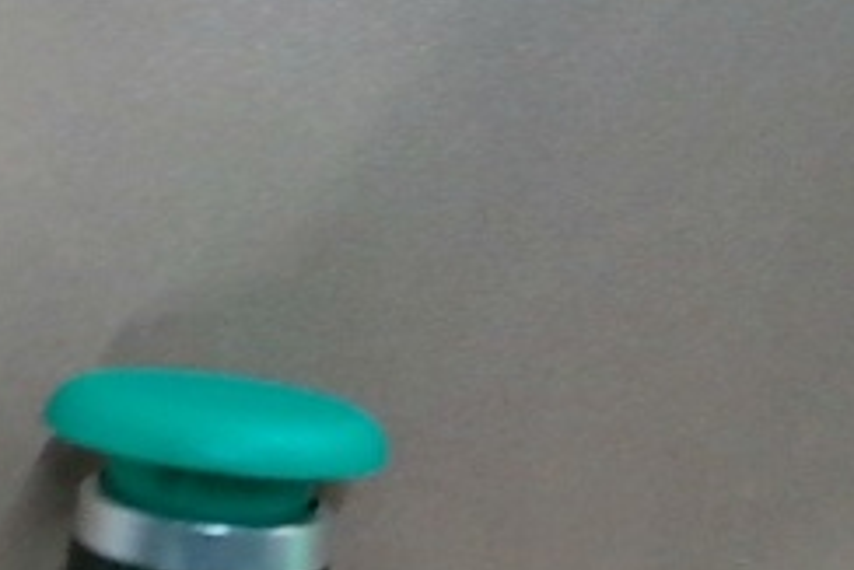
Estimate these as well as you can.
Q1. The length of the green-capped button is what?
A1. roughly 3.5 cm

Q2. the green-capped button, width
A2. roughly 1.6 cm

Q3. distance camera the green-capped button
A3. roughly 14.2 cm

